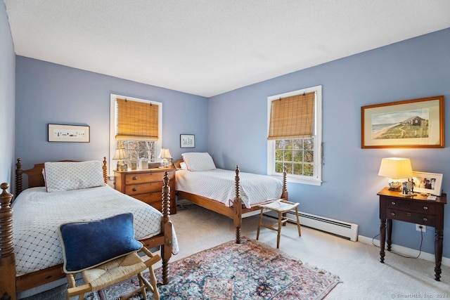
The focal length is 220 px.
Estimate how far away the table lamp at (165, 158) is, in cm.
431.6
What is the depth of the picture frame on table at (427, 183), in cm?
241.2
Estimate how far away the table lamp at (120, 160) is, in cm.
381.1
